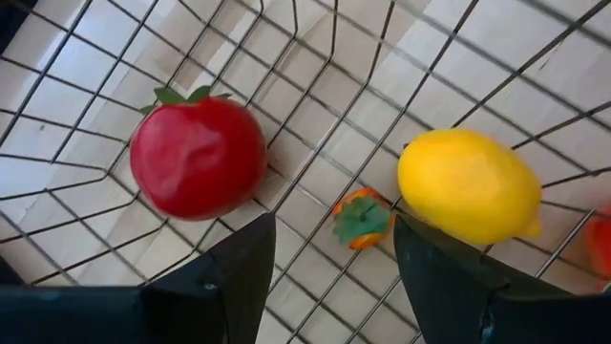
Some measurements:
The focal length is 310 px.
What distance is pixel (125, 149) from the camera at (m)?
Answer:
0.220 m
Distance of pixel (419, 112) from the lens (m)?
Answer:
0.186 m
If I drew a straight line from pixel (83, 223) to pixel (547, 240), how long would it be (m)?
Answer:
0.287 m
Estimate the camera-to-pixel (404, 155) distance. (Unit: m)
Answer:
0.154 m
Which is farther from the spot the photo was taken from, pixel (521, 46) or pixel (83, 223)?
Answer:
Pixel (83, 223)
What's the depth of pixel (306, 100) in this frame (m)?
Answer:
0.198 m
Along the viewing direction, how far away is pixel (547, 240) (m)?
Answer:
0.171 m
